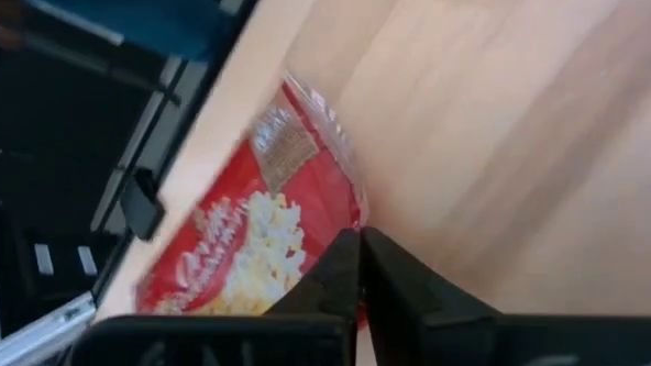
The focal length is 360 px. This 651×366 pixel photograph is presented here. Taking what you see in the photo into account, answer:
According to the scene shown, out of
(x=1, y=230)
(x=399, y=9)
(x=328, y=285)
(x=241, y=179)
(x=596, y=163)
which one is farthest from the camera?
(x=1, y=230)

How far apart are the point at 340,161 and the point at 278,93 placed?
57 mm

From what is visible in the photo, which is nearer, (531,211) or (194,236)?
(531,211)

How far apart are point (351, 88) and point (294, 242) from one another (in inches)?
2.84

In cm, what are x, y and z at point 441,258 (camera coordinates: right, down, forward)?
(3.9, 2.6, 12.0)

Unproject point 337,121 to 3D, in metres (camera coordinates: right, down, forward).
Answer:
(0.005, -0.027, 0.155)

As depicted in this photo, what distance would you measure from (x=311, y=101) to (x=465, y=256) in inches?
3.68

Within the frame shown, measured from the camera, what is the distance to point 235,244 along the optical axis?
0.17 metres

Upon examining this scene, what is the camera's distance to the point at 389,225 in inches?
5.28

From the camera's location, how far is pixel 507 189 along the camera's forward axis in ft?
0.37

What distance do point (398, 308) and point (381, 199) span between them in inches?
2.94

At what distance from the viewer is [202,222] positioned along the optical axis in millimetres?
193

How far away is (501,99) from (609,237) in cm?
5.2

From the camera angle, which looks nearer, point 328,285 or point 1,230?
point 328,285

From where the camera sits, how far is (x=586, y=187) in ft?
0.33

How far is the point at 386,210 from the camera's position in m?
0.14

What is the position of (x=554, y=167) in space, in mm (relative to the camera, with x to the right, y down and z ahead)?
(68, -5, 106)

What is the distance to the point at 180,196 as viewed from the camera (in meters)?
0.22

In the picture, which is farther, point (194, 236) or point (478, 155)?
point (194, 236)

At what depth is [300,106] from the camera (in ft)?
0.54

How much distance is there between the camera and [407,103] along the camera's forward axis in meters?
0.14

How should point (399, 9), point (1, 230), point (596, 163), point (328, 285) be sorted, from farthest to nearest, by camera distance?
1. point (1, 230)
2. point (399, 9)
3. point (596, 163)
4. point (328, 285)

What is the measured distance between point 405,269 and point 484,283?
50 mm
